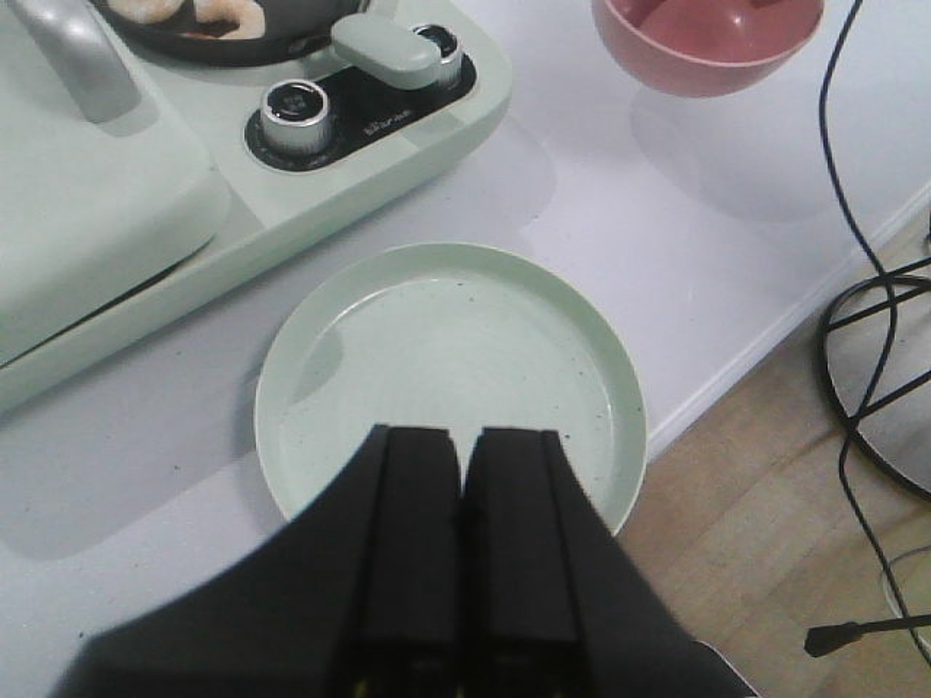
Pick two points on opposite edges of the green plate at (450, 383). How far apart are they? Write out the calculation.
True span ≈ 18.5 cm
Edge pixels: (259, 376), (640, 393)
Apparent span = √((640 - 259)² + (393 - 376)²) = 381 px
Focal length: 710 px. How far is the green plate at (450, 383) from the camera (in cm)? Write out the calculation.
Depth = focal length × true span / apparent span = 710 × 18.5 / 381 = 34.5 cm
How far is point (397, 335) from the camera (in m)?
0.372
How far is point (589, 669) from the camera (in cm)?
6.6
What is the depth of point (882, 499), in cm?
127.5
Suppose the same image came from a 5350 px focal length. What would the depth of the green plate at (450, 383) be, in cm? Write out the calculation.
Depth = focal length × true span / apparent span = 5350 × 18.5 / 381 = 259.8 cm
